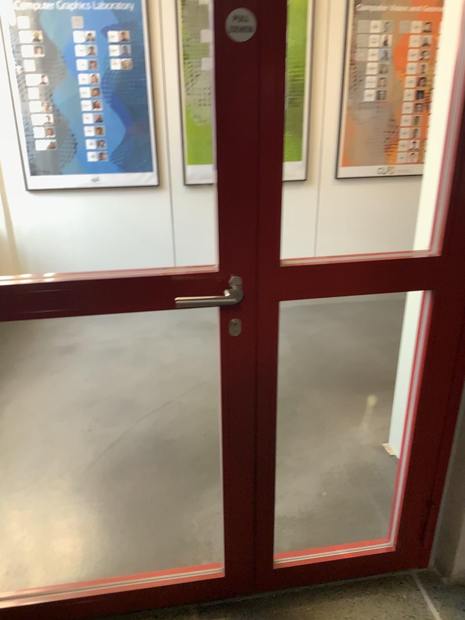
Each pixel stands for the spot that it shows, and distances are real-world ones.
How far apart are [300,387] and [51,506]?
1374mm

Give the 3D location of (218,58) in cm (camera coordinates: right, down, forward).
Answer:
(-3, -51, 105)

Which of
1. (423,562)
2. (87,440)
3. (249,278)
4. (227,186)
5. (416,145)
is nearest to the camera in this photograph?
(227,186)

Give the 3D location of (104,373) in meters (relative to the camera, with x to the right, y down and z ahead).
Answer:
(-0.74, 0.37, 2.98)

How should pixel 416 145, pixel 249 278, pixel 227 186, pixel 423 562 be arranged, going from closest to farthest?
pixel 227 186 < pixel 249 278 < pixel 423 562 < pixel 416 145

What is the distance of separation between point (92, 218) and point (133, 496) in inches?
91.0

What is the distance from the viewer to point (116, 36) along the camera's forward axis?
3316 mm

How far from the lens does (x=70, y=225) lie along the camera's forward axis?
3775 millimetres

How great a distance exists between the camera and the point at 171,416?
258 cm

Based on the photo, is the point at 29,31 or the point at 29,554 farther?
the point at 29,31

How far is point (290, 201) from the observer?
400 centimetres

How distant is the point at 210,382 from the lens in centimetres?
288

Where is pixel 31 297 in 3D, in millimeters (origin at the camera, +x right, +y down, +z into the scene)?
(-460, -23, 1181)

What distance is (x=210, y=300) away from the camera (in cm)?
125

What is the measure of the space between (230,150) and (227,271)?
0.28m

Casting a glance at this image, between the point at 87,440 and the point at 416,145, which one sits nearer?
the point at 87,440

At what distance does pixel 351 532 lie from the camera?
1881mm

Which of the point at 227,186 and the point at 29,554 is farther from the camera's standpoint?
the point at 29,554

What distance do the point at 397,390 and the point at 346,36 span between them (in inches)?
107

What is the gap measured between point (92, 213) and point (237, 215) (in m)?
2.83

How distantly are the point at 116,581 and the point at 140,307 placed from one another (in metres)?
0.94

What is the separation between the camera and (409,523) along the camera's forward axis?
166 cm

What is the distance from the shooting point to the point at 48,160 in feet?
11.8
